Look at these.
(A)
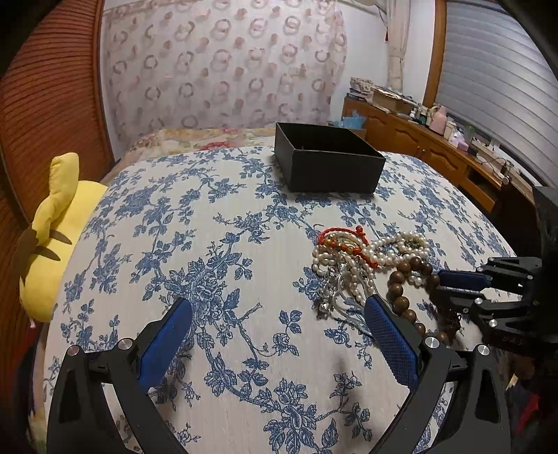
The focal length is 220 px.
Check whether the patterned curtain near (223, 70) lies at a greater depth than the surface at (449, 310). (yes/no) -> yes
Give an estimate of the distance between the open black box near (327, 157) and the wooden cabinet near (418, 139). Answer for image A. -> 150.8cm
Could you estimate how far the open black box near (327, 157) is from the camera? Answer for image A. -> 23.2cm
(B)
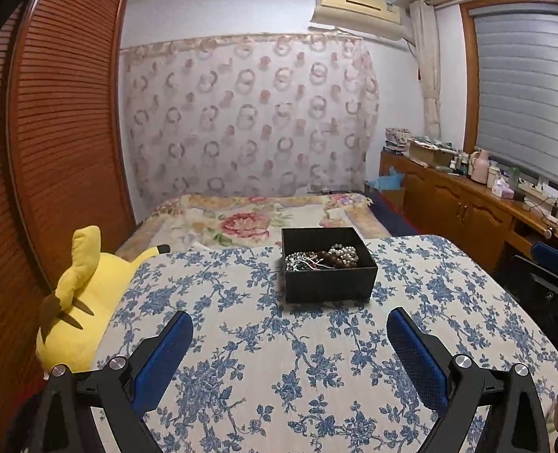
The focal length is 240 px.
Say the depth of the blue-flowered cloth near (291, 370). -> 23.2cm
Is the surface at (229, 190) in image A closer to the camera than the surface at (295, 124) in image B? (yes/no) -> yes
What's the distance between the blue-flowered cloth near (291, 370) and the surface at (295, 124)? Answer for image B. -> 207.5cm
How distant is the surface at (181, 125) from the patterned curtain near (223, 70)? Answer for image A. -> 65.1cm
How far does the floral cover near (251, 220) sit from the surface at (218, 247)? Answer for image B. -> 30.4cm
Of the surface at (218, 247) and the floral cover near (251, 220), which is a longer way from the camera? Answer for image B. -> the floral cover near (251, 220)
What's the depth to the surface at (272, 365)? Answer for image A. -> 12.1cm
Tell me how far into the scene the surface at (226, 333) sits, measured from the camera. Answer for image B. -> 28.2cm
